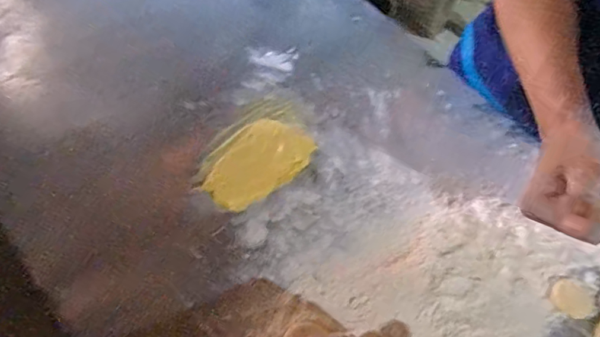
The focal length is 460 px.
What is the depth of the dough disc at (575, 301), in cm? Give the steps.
Edges: (548, 298), (595, 298)
Real size ≈ 5.6 cm
Apparent size = 595 − 548 = 47 px
Depth = focal length × real size / apparent size = 460 × 5.6 / 47 = 54.8 cm
